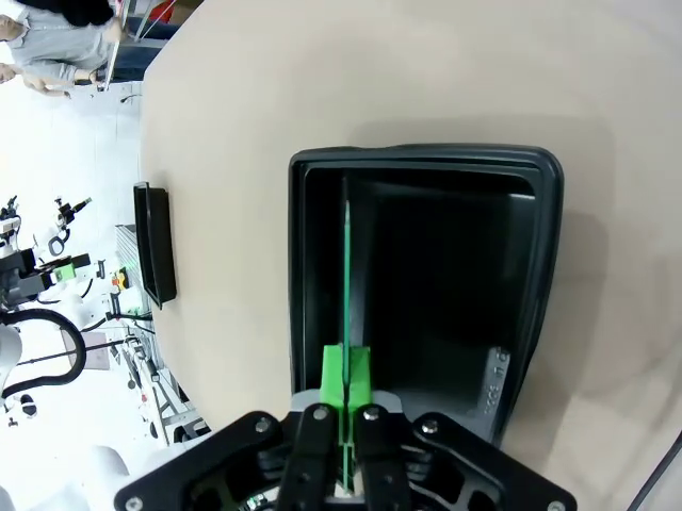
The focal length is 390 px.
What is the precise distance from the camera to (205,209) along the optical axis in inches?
15.58

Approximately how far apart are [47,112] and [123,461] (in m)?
2.92

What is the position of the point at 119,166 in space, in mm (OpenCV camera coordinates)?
(-1810, -810, 2700)

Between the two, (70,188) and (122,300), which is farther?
(70,188)

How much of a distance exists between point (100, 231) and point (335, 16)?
3.11 meters

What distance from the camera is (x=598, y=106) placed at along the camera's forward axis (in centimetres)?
10.5

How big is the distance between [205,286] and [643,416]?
42.5 cm

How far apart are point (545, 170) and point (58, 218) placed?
1.84m

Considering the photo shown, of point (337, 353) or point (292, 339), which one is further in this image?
point (292, 339)

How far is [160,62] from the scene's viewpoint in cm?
51.3

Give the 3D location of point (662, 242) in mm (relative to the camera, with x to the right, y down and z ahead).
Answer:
(108, -8, 95)

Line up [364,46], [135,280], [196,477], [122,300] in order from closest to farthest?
1. [196,477]
2. [364,46]
3. [122,300]
4. [135,280]

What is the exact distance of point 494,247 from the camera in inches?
5.73

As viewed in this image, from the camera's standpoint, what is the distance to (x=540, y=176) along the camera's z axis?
0.10 meters

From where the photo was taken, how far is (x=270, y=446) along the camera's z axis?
0.09 m

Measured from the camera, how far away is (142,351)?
1825mm

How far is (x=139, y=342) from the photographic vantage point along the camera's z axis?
6.476ft
